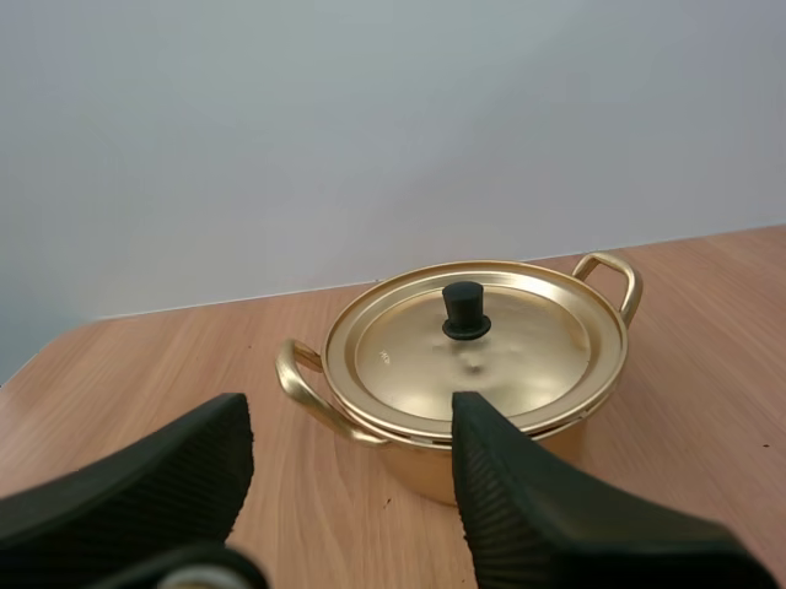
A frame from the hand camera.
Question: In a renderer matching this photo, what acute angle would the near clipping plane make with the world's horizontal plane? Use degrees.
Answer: 61 deg

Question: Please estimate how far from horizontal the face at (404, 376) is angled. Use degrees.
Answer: 10 deg

